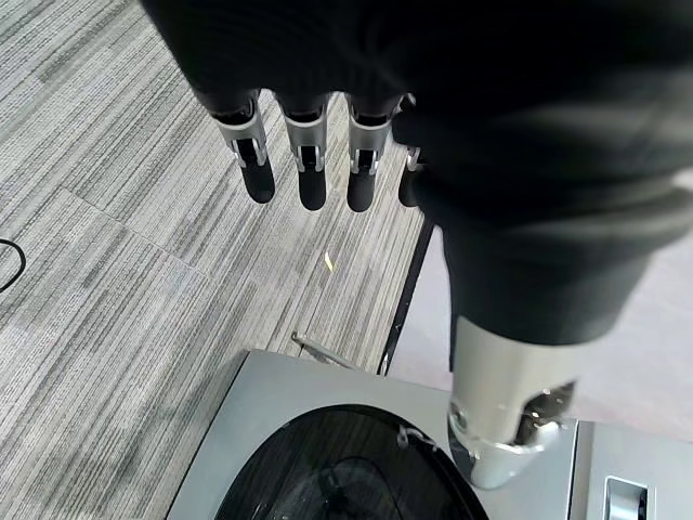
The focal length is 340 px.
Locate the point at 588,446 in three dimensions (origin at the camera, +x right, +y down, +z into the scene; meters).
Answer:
(0.248, 0.177, 0.353)

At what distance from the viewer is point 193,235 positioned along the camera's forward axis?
2.364ft

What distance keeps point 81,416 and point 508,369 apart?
0.723m

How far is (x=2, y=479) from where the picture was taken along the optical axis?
0.493m

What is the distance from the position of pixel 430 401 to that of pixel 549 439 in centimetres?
41.1

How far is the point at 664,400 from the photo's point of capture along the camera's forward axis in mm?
733

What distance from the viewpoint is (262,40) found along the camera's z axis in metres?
0.062

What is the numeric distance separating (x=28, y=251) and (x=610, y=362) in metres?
1.196

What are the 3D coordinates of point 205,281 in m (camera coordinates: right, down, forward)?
(-0.316, 0.008, 0.734)

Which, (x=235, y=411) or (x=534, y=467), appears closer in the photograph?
(x=534, y=467)

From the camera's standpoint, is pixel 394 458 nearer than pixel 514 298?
No

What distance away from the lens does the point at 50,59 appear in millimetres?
561

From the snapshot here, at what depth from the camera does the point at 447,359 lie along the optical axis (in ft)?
3.474

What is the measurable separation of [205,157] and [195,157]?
0.069 ft

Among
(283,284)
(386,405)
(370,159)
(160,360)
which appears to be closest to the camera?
(370,159)

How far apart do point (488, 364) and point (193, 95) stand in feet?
2.814

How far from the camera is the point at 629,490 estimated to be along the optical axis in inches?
12.52

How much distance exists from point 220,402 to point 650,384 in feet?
3.154

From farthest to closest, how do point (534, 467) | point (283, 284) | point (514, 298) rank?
point (283, 284), point (534, 467), point (514, 298)

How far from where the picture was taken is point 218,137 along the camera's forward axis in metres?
0.769

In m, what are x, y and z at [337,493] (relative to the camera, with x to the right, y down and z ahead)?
(-0.020, 0.300, 0.471)

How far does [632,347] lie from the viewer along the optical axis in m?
0.813

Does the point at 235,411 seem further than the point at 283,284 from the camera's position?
No
